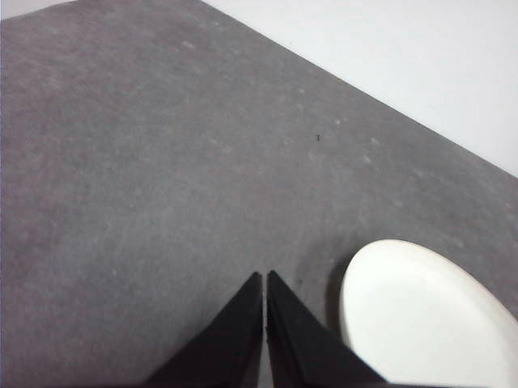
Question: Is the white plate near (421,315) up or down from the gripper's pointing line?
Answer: Down

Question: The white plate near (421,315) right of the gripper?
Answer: Yes

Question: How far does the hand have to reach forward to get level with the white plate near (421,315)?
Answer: 158 millimeters

